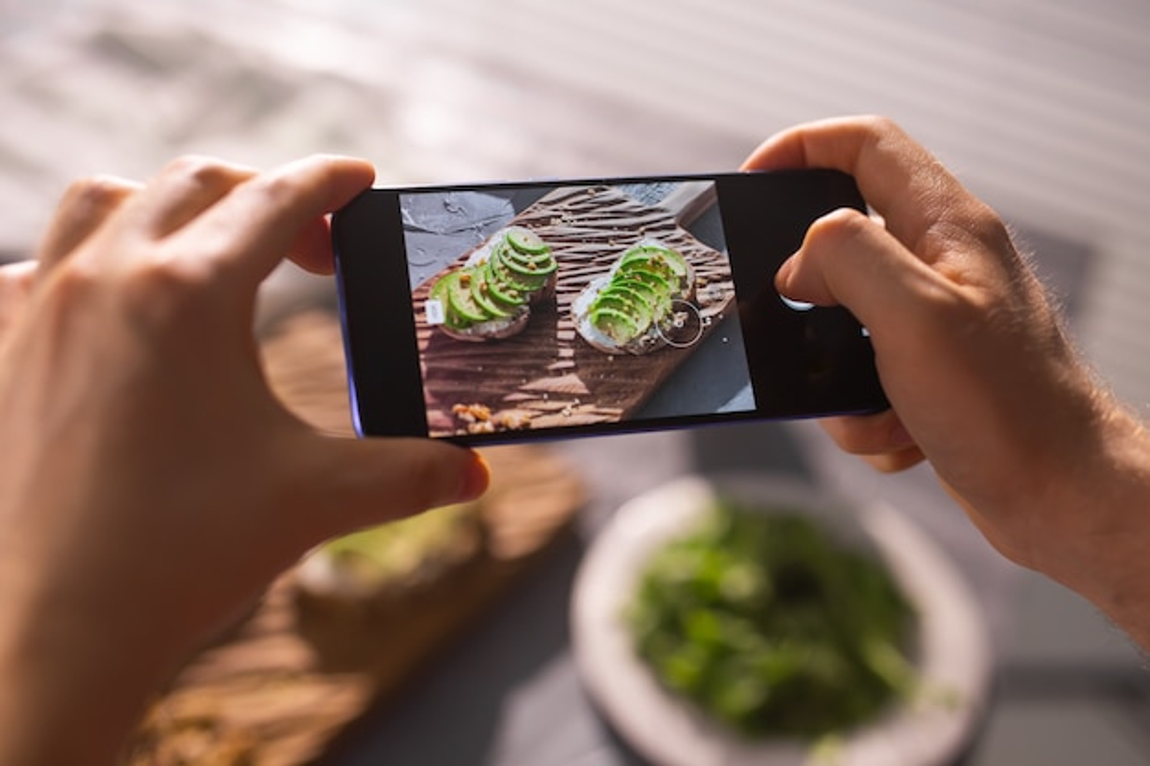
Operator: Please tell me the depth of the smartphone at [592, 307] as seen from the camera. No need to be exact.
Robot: That's 48 cm.
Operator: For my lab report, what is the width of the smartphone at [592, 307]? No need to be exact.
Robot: Close to 7 cm.
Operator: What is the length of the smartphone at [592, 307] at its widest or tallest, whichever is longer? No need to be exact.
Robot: I'd say 15 cm.
